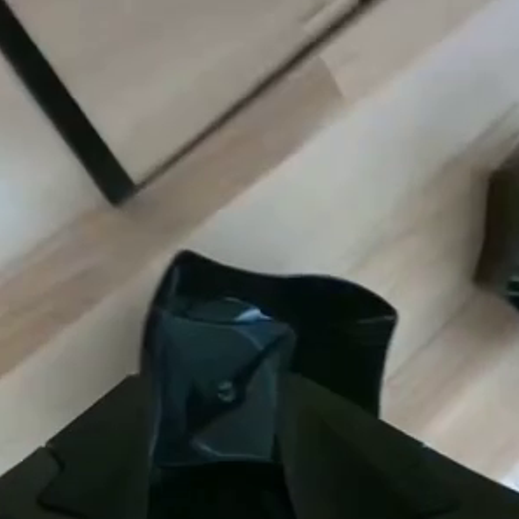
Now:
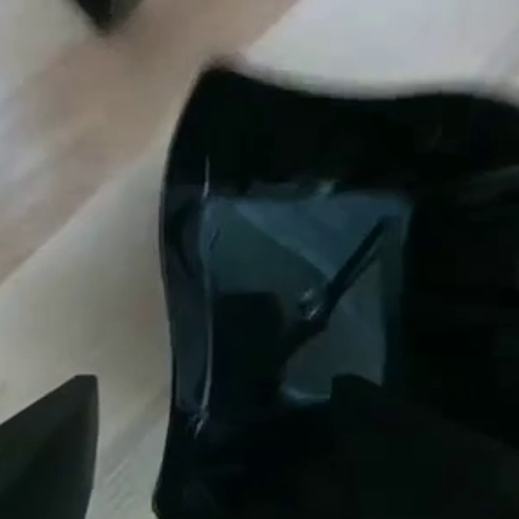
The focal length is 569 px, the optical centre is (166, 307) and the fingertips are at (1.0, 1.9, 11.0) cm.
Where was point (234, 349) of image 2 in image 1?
[177, 421]
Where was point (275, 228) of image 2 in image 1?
[209, 340]
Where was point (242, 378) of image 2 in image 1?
[179, 439]
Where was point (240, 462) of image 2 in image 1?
[175, 491]
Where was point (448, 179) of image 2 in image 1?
[318, 322]
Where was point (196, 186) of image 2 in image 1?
[162, 309]
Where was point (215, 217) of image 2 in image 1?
[173, 330]
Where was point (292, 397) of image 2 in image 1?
[210, 453]
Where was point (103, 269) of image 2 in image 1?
[93, 355]
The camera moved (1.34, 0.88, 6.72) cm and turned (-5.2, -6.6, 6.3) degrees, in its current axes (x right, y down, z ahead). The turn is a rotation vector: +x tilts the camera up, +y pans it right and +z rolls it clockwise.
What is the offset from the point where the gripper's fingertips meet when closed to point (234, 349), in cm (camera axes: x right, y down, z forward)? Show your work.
Same point in image 1: (177, 421)
Lens distortion: small
With the camera's turn undone = (177, 421) rotated by (5.2, 6.6, -6.3) degrees = (252, 364)
Shift in x = 252 − 234 = 18 px
Pixels from centre = 252 − 166 = 86 px
Depth = (focal length × move right − pixels from centre × move ahead) ÷ shift = (569 × 1.34 − 86 × 6.72) ÷ 18 = (762.46 − 577.92) ÷ 18 = 184.54 ÷ 18 = 10.3 cm
Right of the camera = (x − centre x) × depth ÷ focal length = (234 − 166) × 10.3 ÷ 569 = 1.2 cm
Down from the camera = (y − centre y) × depth ÷ focal length = (349 − 307) × 10.3 ÷ 569 = 0.8 cm
From the fingertips = (right, down, depth) − fingertips = (1.2, 0.8, 10.3) − (1.0, 1.9, 11.0) = (0.2, -1.1, -0.7) cm
Is that point where the fingertips would close? maybe
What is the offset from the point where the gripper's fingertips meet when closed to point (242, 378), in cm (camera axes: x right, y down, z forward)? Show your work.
Same point in image 1: (179, 439)
Lens distortion: small
With the camera's turn undone = (179, 439) rotated by (5.2, 6.6, -6.3) degrees = (256, 381)
Shift in x = 256 − 242 = 14 px
Pixels from centre = 256 − 166 = 90 px
Depth = (focal length × move right − pixels from centre × move ahead) ÷ shift = (569 × 1.34 − 90 × 6.72) ÷ 14 = (762.46 − 604.8) ÷ 14 = 157.66 ÷ 14 = 11.3 cm
Right of the camera = (x − centre x) × depth ÷ focal length = (242 − 166) × 11.3 ÷ 569 = 1.5 cm
Down from the camera = (y − centre y) × depth ÷ focal length = (378 − 307) × 11.3 ÷ 569 = 1.4 cm
From the fingertips = (right, down, depth) − fingertips = (1.5, 1.4, 11.3) − (1.0, 1.9, 11.0) = (0.5, -0.5, 0.3) cm
Is that point where the fingertips would close? yes
